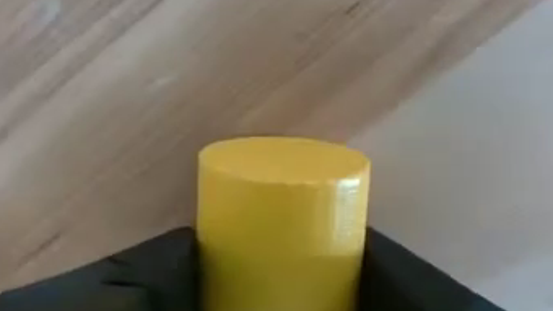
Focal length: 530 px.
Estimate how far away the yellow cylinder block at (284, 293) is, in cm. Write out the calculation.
Physical span ≈ 2.7 cm
Edges: (202, 293), (357, 293)
Span in the image = 357 − 202 = 155 px
Depth = focal length × physical span / span in the image = 530 × 2.7 / 155 = 9.2 cm
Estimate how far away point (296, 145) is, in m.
0.102
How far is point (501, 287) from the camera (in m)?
0.116
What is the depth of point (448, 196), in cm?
11.1
